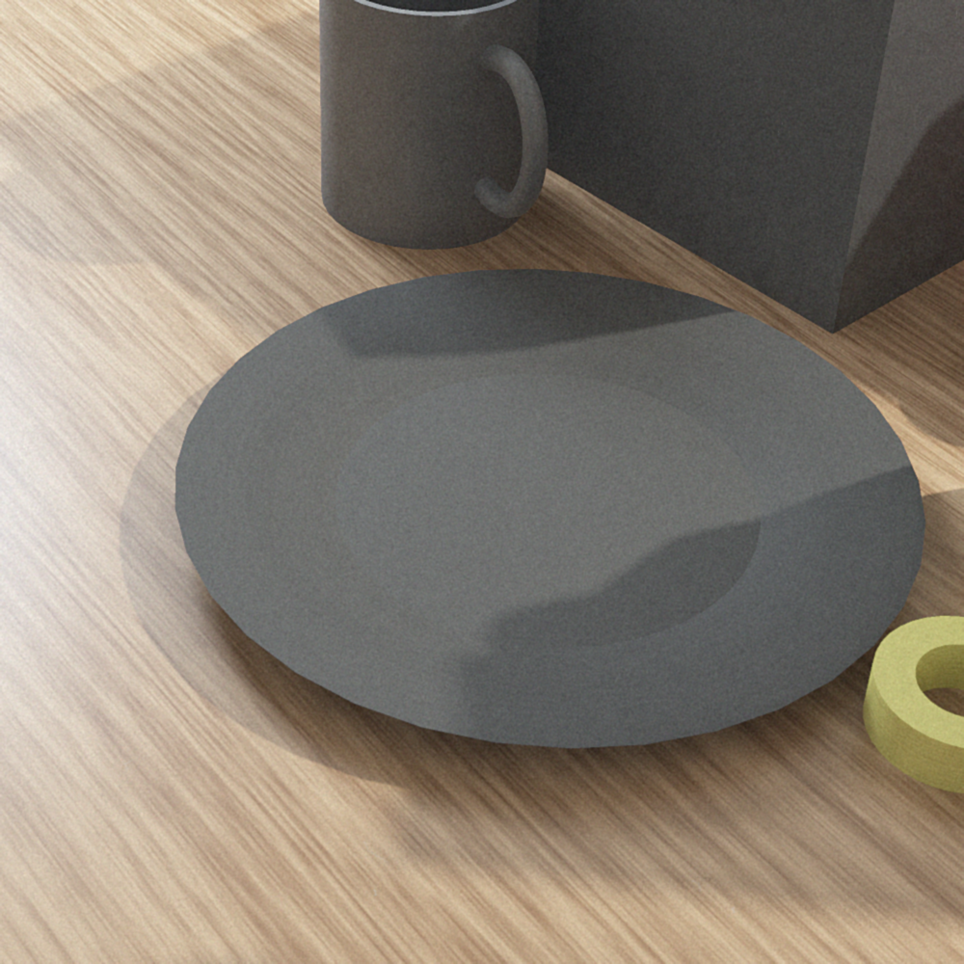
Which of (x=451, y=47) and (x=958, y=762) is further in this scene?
(x=451, y=47)

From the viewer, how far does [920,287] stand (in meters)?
0.81

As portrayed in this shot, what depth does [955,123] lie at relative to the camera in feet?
2.50

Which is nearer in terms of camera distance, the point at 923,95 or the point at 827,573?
the point at 827,573

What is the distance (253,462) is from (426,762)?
5.54 inches

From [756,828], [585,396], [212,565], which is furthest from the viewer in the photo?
[585,396]

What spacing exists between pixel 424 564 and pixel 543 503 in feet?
0.17

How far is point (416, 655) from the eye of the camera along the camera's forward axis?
0.62 metres

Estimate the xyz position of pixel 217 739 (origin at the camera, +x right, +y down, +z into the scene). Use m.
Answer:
(-0.080, 0.078, 0.600)

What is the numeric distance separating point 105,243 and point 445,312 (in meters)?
0.15

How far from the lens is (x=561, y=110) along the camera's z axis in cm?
84.6

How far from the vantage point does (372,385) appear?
0.73 meters

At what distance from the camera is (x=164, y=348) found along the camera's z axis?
754 mm

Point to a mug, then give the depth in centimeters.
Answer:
[430, 119], 77.7 centimeters

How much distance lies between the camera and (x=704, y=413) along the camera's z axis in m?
0.73

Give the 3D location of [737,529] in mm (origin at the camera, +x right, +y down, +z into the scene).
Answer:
(87, 16, 680)

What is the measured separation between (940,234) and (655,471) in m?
0.18

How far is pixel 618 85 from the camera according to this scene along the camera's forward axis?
2.668 ft
